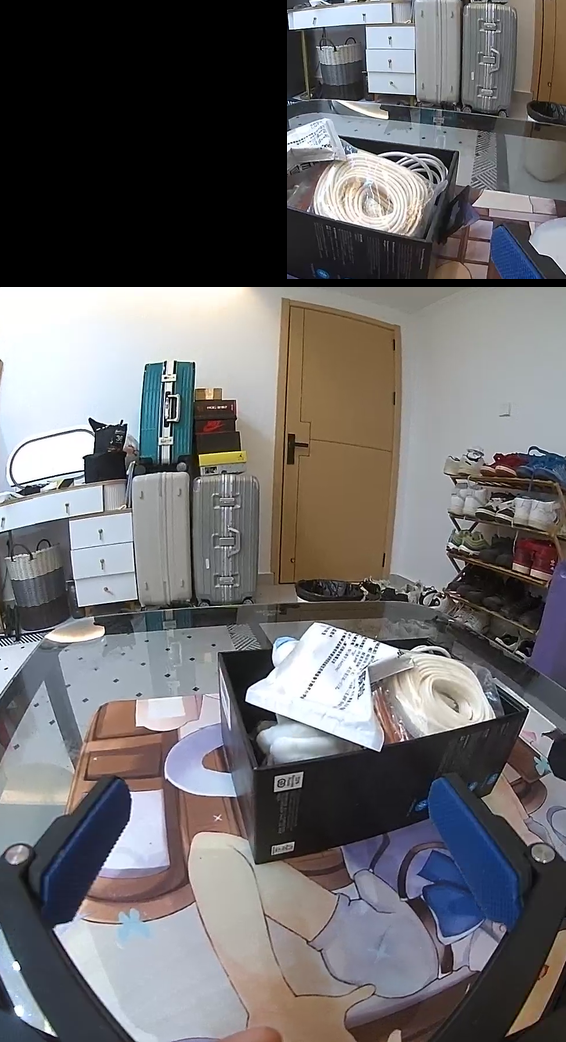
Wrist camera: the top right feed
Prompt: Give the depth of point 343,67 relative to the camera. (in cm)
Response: Approximately 203.8cm.

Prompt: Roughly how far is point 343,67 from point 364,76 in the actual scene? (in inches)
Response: Approximately 7.7in.

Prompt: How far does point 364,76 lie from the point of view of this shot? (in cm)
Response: Approximately 217.6cm.

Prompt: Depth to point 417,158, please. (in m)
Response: Approximately 0.245m.

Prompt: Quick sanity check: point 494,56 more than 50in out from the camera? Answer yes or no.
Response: Yes.

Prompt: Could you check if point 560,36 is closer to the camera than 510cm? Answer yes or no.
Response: Yes.

